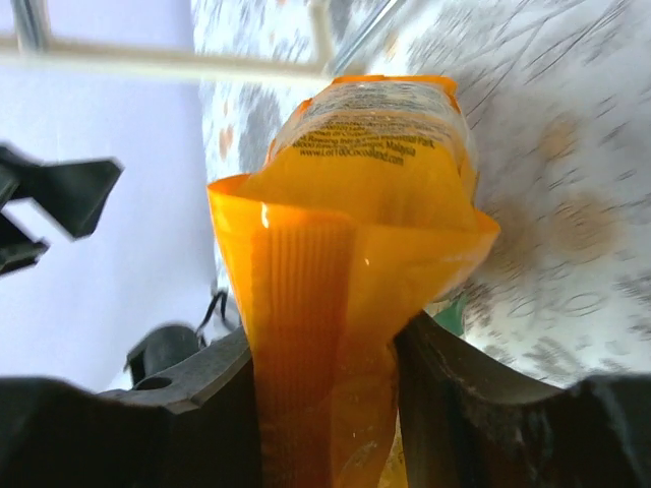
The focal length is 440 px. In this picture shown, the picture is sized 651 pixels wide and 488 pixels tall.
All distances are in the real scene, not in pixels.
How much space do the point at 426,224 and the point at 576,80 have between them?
123mm

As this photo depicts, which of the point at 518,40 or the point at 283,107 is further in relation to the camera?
the point at 283,107

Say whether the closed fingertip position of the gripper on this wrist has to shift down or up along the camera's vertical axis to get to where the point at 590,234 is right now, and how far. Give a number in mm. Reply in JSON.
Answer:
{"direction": "up", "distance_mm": 24}

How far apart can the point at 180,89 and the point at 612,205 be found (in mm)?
744

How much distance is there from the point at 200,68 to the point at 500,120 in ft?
0.538

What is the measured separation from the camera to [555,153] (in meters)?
0.178

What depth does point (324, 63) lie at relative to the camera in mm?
287

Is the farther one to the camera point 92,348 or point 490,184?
point 92,348

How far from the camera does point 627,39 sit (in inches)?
5.86

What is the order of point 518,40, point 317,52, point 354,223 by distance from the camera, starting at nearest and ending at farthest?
point 354,223
point 518,40
point 317,52

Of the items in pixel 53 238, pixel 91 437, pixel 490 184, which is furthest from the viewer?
pixel 53 238

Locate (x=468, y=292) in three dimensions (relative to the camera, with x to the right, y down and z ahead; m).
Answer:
(0.076, 0.026, 0.231)

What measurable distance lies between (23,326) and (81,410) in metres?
0.787

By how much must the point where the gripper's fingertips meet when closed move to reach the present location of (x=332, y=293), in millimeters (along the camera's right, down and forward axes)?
(-4, -10, -62)

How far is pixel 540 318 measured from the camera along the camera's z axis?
7.57 inches

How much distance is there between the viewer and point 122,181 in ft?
2.401

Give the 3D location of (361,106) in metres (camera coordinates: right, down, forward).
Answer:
(0.010, -0.038, 0.121)

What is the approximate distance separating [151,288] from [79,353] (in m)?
0.147

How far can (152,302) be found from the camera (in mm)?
766

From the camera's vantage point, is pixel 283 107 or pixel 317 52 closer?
pixel 317 52

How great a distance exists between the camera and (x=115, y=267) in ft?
2.413

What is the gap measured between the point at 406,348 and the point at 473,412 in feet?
0.162

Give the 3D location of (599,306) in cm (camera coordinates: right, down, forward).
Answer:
(10.8, 2.5, 16.7)

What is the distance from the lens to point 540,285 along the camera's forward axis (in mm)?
191

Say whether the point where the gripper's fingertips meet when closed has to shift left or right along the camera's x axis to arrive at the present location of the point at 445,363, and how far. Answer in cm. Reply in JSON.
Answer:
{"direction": "right", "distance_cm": 1.8}

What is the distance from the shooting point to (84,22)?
69.5 centimetres

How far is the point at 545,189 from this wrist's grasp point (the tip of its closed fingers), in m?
0.104
